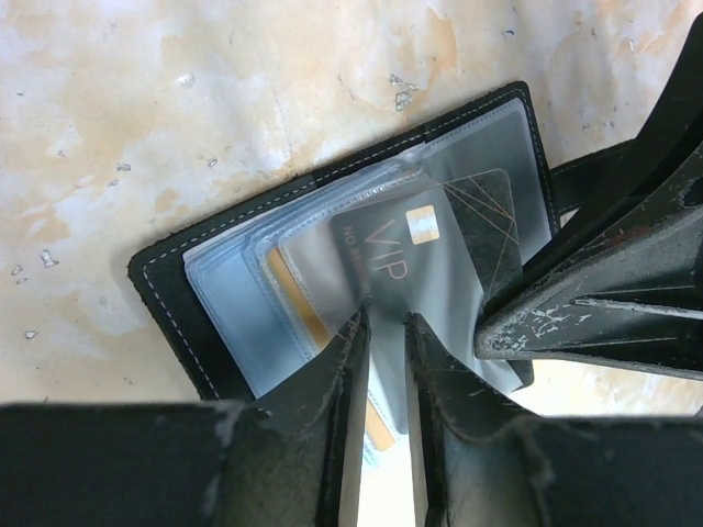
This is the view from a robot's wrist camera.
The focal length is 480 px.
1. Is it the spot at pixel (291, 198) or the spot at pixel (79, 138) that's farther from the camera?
the spot at pixel (291, 198)
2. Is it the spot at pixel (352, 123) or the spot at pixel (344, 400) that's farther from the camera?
the spot at pixel (352, 123)
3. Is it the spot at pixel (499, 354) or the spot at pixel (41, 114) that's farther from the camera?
the spot at pixel (499, 354)
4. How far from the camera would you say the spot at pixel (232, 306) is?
136 mm
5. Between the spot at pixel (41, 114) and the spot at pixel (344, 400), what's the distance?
98 mm
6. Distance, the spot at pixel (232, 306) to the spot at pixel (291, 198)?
36 mm
